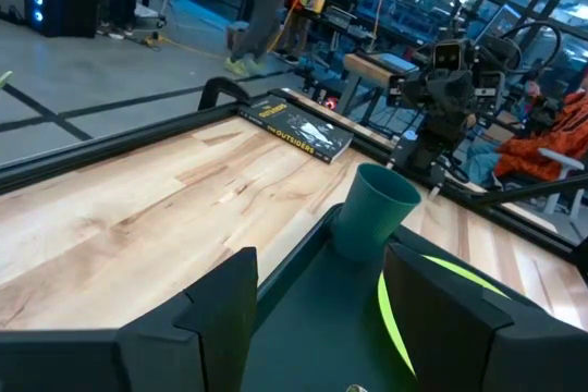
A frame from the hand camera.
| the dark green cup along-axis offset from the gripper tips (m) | 0.259 |
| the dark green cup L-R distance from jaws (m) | right 0.093 |
